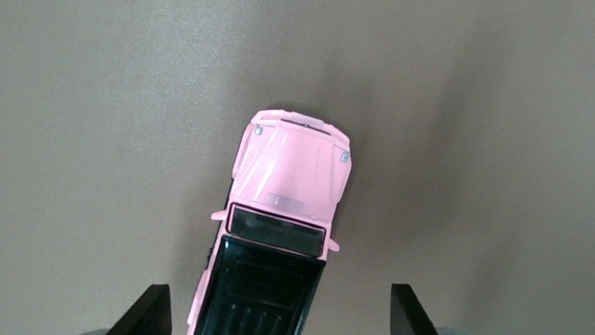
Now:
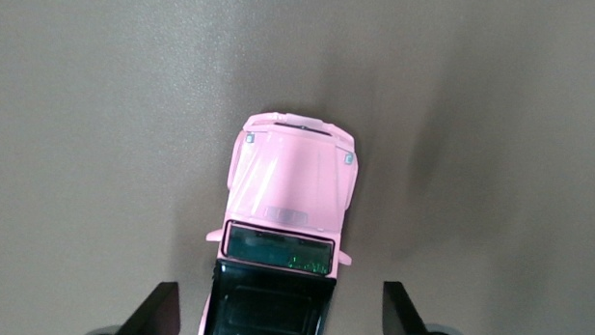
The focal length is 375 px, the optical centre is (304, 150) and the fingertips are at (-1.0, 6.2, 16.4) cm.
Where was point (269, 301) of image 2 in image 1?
[265, 276]
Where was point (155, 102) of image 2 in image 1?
[170, 90]
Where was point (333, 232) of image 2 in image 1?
[325, 221]
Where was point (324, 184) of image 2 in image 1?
[321, 178]
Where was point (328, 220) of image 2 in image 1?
[321, 210]
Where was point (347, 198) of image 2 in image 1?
[340, 192]
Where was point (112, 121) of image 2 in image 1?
[127, 103]
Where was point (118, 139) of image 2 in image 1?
[131, 121]
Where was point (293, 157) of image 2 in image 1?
[295, 151]
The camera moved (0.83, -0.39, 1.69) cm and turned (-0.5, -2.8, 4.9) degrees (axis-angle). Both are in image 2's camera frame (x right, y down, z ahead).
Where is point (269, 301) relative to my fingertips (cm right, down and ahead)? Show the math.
Match in image 1: (265, 276)
Lens distortion: small
Without the rotation = (265, 276) rotated by (0.5, 2.8, -4.9) degrees = (294, 274)
Shift in y = 274 - 301 = -27 px
Pixels from centre = 274 - 150 = 124 px
Depth = (focal length × move down - pixels from centre × move ahead) / shift = (375 × (-0.39) - 124 × 1.69) / (-27) = (-146.25 - 209.56) / (-27) = -355.81 / (-27) = 13.2 cm
Right of the camera = (x - centre x) × depth / focal length = (269 - 304) × 13.2 / 375 = -1.2 cm
Down from the camera = (y - centre y) × depth / focal length = (301 - 150) × 13.2 / 375 = 5.3 cm
Offset = (right, down, depth) - fingertips = (-1.2, 5.3, 13.2) - (-1.0, 6.2, 16.4) = (-0.2, -0.9, -3.2) cm
Between the fingers? maybe
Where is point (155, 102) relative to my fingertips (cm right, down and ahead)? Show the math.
Match in image 1: (170, 90)
Lens distortion: small
Without the rotation = (170, 90) rotated by (0.5, 2.8, -4.9) degrees = (185, 98)
Shift in x = 185 - 155 = 30 px
Pixels from centre = 185 - 304 = -119 px
Depth = (focal length × move right - pixels from centre × move ahead) / shift = (375 × 0.83 - (-119) × 1.69) / 30 = (311.25 - (-201.11)) / 30 = 512.36 / 30 = 17.1 cm
Right of the camera = (x - centre x) × depth / focal length = (155 - 304) × 17.1 / 375 = -6.8 cm
Down from the camera = (y - centre y) × depth / focal length = (102 - 150) × 17.1 / 375 = -2.2 cm
Offset = (right, down, depth) - fingertips = (-6.8, -2.2, 17.1) - (-1.0, 6.2, 16.4) = (-5.8, -8.4, 0.7) cm
Between the fingers? no
